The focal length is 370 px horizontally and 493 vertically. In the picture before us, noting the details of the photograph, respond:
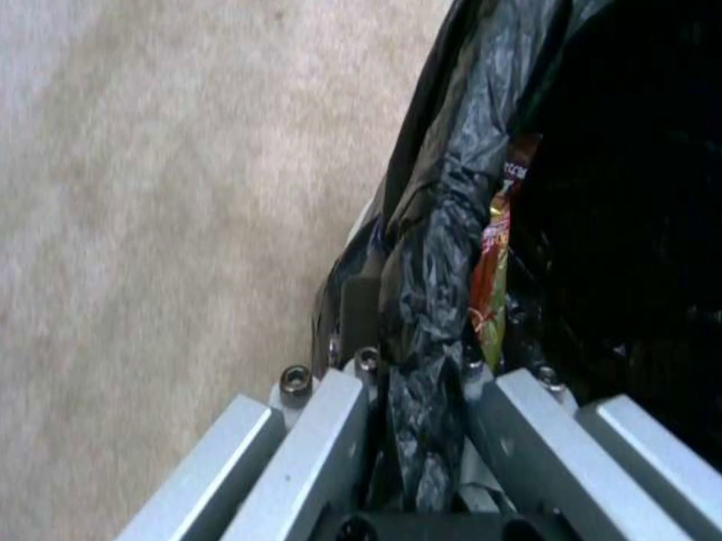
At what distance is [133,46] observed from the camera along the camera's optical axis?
39.5cm

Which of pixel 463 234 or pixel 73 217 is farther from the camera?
pixel 73 217

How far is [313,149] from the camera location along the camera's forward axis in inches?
16.86

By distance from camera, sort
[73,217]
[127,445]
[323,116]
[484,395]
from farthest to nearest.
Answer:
[323,116], [73,217], [127,445], [484,395]

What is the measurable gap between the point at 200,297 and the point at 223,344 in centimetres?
3.9

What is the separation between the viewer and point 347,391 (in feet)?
0.290

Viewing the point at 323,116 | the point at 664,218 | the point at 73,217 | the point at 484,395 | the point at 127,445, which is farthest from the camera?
the point at 323,116

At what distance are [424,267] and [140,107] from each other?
1.256ft

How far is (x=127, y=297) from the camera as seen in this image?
1.004 ft

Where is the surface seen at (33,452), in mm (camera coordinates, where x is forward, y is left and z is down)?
(252, 224, 94)

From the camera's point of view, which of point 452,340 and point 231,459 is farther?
point 452,340

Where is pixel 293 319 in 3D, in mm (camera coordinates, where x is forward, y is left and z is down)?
(349, 63, 34)

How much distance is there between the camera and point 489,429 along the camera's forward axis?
9.2 cm

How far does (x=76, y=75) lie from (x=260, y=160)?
0.184 m

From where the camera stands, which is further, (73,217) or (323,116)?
(323,116)

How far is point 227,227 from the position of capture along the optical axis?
14.11 inches

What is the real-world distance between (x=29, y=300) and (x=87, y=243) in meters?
0.051

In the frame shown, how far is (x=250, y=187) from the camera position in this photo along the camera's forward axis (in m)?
0.382

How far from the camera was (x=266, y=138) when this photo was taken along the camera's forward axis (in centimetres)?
41.1

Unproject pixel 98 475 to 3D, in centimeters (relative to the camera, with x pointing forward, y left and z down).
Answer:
(26.0, 18.5, 10.9)

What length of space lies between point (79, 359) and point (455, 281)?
303 millimetres

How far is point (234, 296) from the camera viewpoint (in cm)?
33.7

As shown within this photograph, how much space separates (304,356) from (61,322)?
19.0 cm
